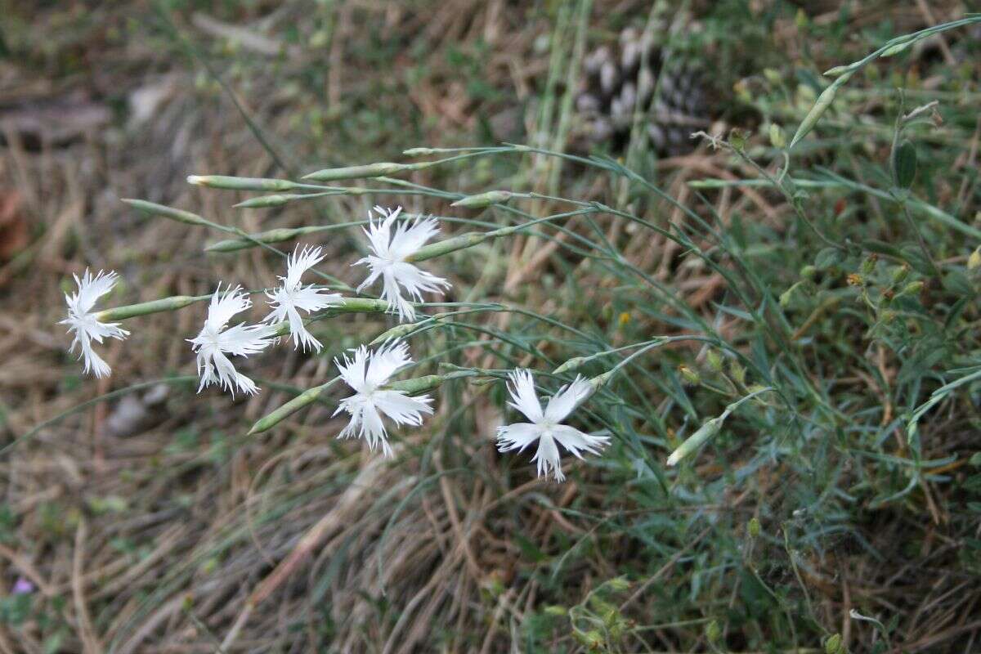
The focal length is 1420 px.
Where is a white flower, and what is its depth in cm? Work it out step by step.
Position in the image: (376, 396)
Edges: (376, 350), (386, 455)
Size in pixels = √((386 - 376)² + (455 - 350)²) = 105 px
Physical size ≈ 2.4 cm
Distance from the camera = focal length · physical size / size in pixels = 1420 · 2.4 / 105 = 32.5 cm
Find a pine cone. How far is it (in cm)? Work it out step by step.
Position in the image: (642, 94)
Edges: (582, 83), (708, 109)
Size in pixels = √((708 - 582)² + (109 - 83)²) = 129 px
Physical size ≈ 4.8 cm
Distance from the camera = focal length · physical size / size in pixels = 1420 · 4.8 / 129 = 52.8 cm
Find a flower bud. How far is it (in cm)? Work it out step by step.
Position in the image: (241, 182)
Edges: (187, 180), (298, 185)
Size in pixels = √((298 - 187)² + (185 - 180)²) = 111 px
Physical size ≈ 2.8 cm
Distance from the camera = focal length · physical size / size in pixels = 1420 · 2.8 / 111 = 35.8 cm
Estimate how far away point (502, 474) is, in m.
0.46
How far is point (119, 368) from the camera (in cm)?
59.4
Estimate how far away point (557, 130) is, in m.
0.55
